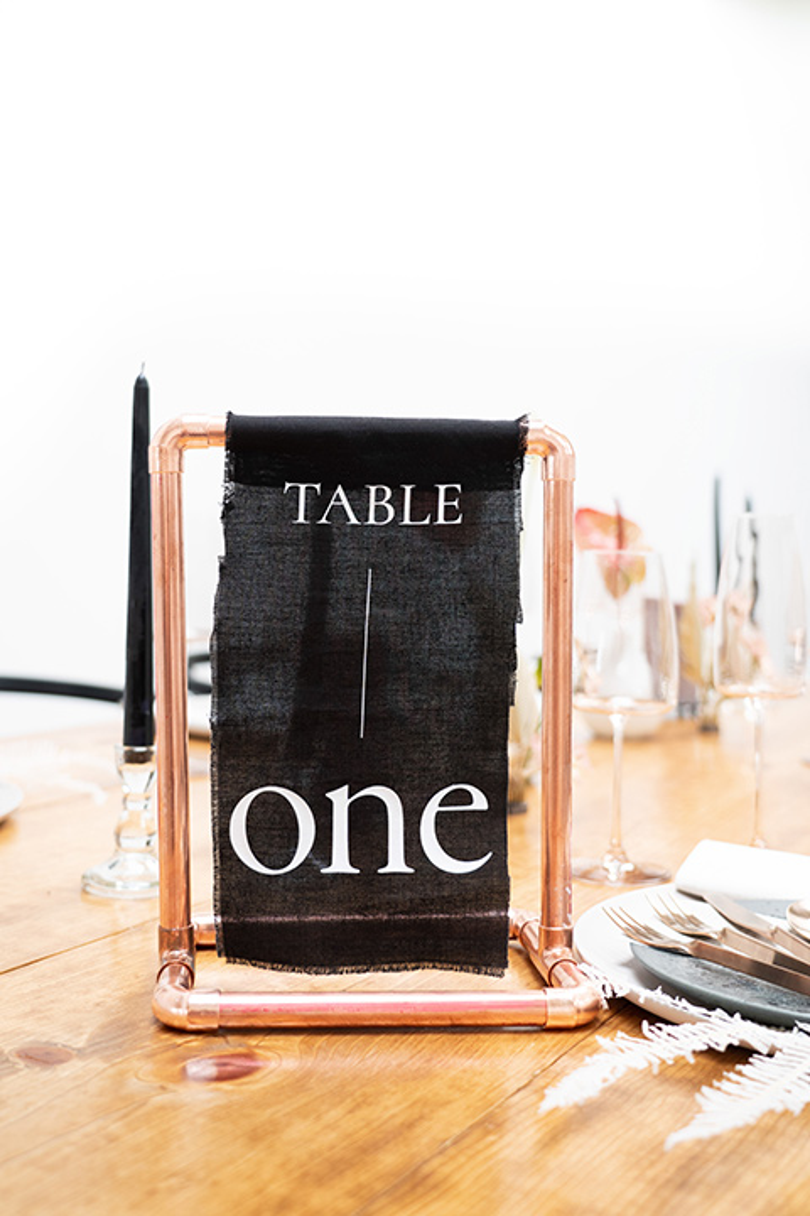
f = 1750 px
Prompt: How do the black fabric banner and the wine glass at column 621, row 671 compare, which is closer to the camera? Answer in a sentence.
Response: The black fabric banner is closer to the camera.

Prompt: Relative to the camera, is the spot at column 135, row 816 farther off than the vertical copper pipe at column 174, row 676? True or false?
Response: True

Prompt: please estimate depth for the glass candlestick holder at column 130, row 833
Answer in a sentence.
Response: That's 108.0 centimeters.

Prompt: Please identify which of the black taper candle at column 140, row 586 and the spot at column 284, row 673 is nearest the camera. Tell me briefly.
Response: The spot at column 284, row 673, I think.

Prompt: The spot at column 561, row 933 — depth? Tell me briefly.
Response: About 89.4 centimeters.

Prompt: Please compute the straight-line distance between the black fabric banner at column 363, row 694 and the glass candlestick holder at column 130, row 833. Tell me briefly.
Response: About 27.4 centimeters.

